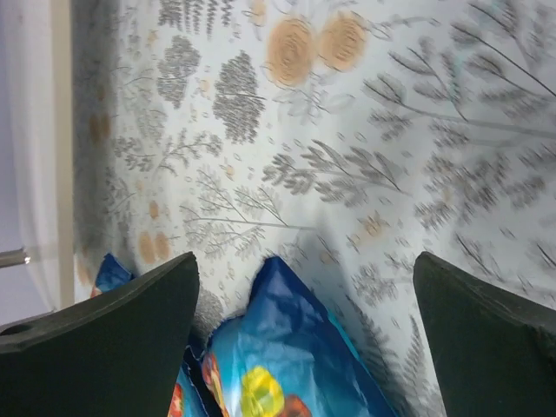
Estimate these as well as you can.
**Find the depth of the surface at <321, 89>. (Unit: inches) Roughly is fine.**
I'd say 9 in.

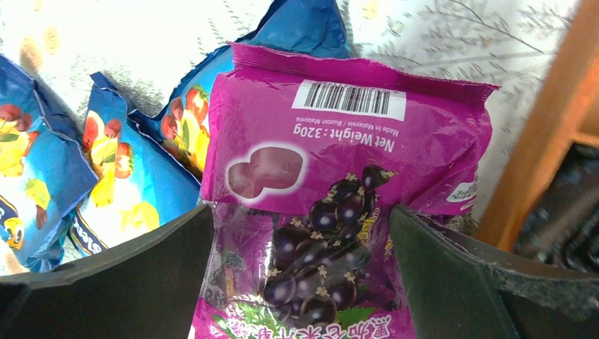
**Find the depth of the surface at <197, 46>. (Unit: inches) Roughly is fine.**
I'd say 10 in.

